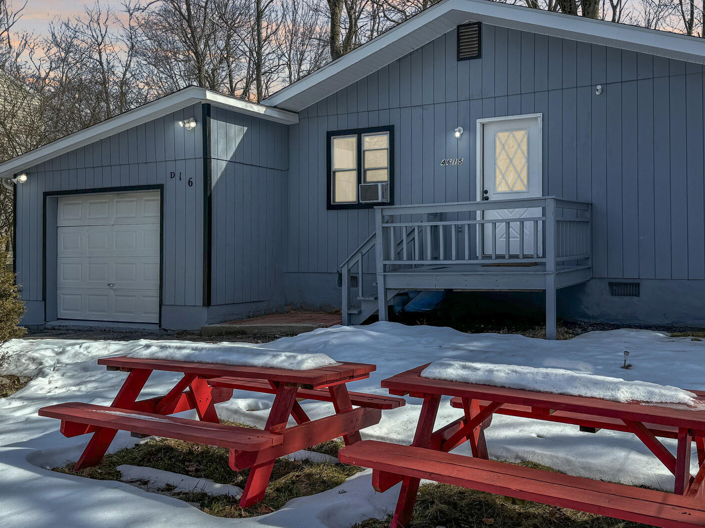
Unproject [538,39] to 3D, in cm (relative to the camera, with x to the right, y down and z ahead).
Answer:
(257, -310, 905)

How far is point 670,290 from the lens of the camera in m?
8.36

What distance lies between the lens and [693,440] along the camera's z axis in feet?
9.03

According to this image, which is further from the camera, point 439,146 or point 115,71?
point 115,71

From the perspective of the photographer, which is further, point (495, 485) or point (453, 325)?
point (453, 325)

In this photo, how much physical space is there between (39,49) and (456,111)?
1924 cm

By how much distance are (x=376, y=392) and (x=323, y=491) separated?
195 cm

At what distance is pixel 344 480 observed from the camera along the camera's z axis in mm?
3523

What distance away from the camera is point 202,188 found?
9.75 metres

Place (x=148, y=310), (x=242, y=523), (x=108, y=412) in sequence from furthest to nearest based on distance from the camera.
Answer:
(x=148, y=310), (x=108, y=412), (x=242, y=523)

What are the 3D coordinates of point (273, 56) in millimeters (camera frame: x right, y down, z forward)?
(-2817, -7479, 23971)

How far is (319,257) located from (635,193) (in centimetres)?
481

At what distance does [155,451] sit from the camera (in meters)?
4.21

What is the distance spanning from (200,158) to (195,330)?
2474 millimetres

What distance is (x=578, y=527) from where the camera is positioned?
117 inches

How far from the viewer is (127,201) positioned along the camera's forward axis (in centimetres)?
1082

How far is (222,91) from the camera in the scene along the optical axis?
2428 cm

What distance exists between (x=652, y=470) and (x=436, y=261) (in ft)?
16.3

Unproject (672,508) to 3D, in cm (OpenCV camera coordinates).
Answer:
(105, 80, 222)

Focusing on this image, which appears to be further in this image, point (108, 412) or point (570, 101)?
point (570, 101)

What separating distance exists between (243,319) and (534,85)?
17.8 feet

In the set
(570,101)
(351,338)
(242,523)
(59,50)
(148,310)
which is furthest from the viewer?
(59,50)

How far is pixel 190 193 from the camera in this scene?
32.6 ft
